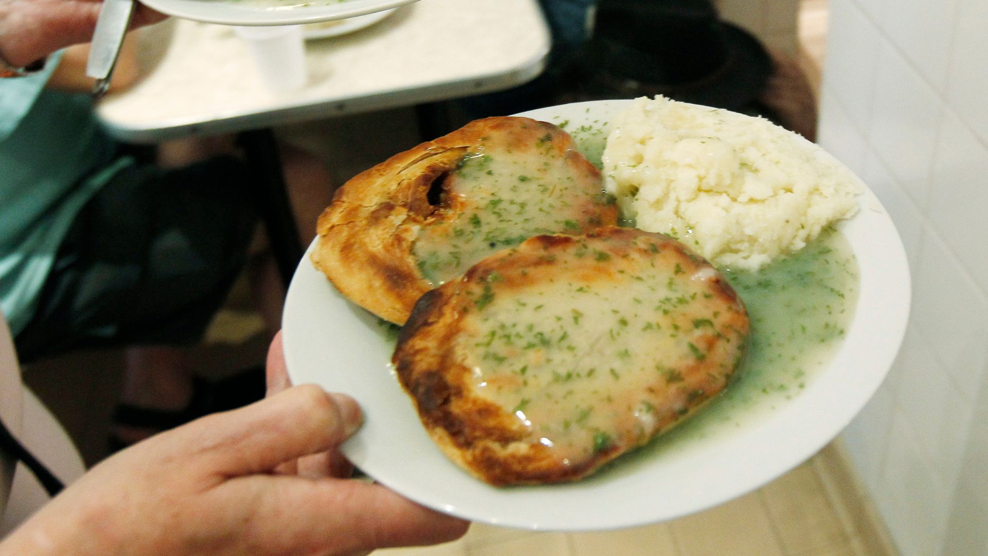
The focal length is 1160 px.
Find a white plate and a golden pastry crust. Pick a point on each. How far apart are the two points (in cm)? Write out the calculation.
White plate: at (649, 482), depth ≈ 45.7 cm
Golden pastry crust: at (568, 352), depth ≈ 48.8 cm
Difference across the image ≈ 5.7 cm
Depth difference = 48.8 - 45.7 = 3.1 cm
Distance = sqrt(difference across the image^2 + depth difference^2) = sqrt(5.7^2 + 3.1^2) = 6.5 cm
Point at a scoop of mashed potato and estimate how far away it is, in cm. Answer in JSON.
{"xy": [723, 180], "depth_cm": 56.5}
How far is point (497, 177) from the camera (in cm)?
57.8
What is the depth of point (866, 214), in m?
0.551
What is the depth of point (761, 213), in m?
0.554
